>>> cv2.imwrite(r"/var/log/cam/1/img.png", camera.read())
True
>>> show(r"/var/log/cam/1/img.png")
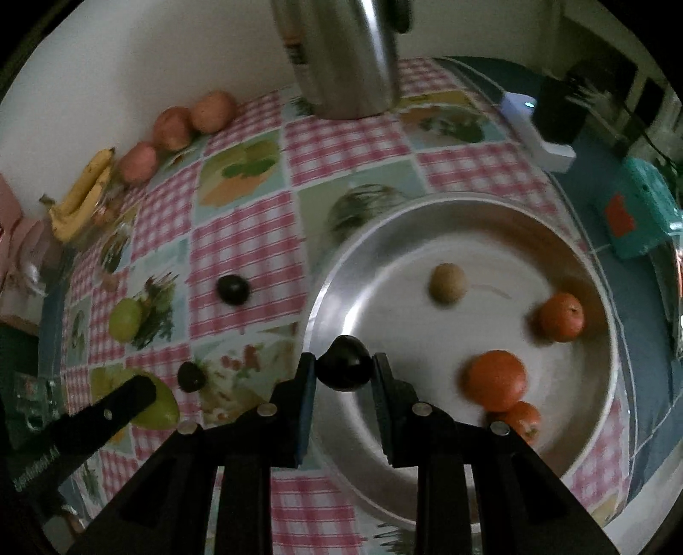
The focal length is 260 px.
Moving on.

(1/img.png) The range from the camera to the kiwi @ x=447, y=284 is 161 mm.
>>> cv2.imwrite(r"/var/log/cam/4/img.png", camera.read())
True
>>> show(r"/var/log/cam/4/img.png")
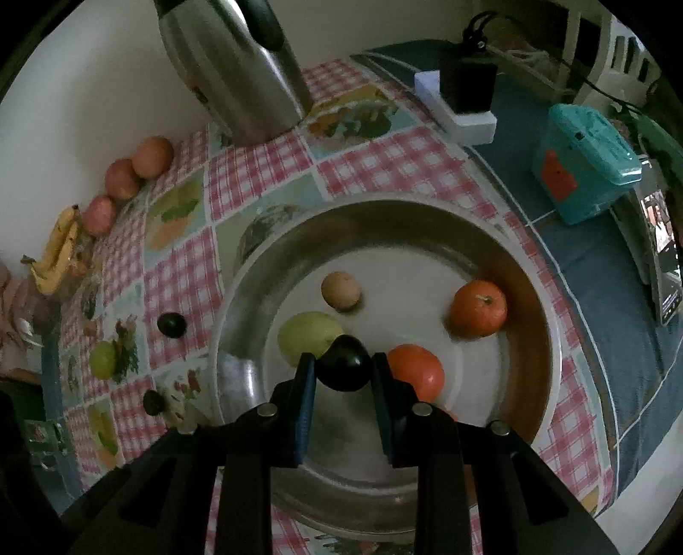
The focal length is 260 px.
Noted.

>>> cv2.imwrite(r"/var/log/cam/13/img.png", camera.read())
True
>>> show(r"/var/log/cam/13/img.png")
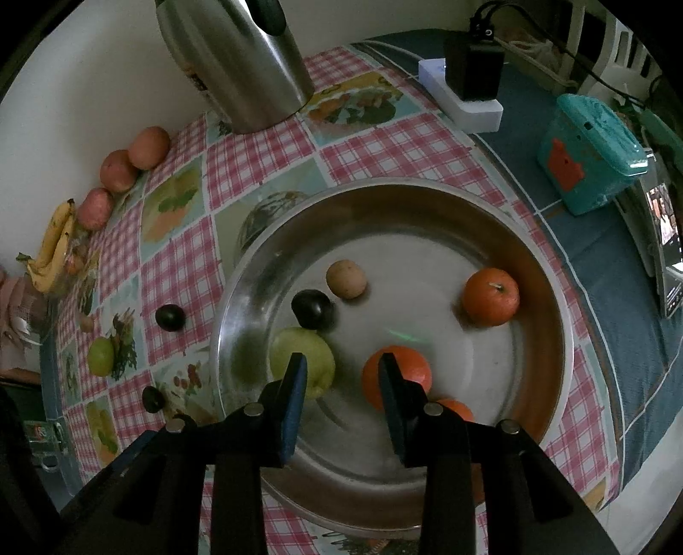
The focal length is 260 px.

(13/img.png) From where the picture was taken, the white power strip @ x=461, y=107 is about 172 mm away.
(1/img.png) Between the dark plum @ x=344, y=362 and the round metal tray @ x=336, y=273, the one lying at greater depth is the round metal tray.
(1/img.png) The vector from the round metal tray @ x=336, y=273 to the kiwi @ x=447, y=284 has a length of 73 mm.
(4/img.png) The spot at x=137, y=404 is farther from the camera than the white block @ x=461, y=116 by 32 mm.
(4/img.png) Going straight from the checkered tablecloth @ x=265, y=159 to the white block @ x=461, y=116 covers 210 mm.
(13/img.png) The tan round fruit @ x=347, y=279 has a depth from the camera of 163 mm.
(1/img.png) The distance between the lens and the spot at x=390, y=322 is 181 mm.
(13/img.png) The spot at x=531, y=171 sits 171 mm from the camera.
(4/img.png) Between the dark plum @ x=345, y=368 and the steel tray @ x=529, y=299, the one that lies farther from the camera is the steel tray.
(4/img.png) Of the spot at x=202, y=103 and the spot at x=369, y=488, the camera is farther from the spot at x=202, y=103.
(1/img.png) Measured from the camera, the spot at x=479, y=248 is 179 mm away.
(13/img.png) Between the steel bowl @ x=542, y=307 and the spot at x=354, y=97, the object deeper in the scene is the spot at x=354, y=97.
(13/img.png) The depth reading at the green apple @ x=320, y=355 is 154 mm.
